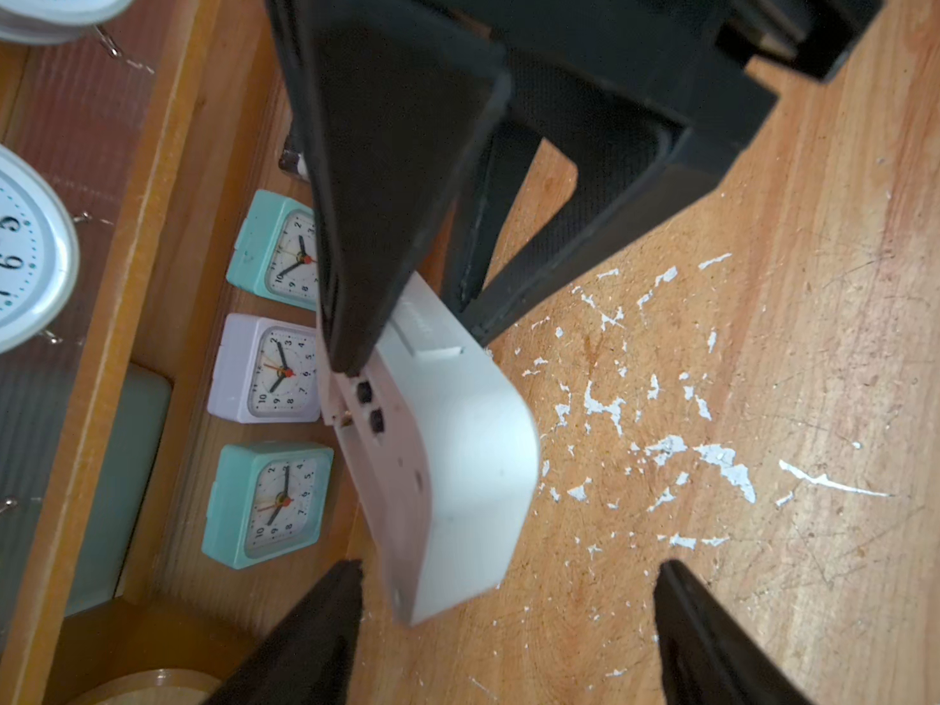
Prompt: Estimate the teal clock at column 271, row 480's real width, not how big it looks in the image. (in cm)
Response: 6.6

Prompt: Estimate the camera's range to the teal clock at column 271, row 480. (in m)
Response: 0.251

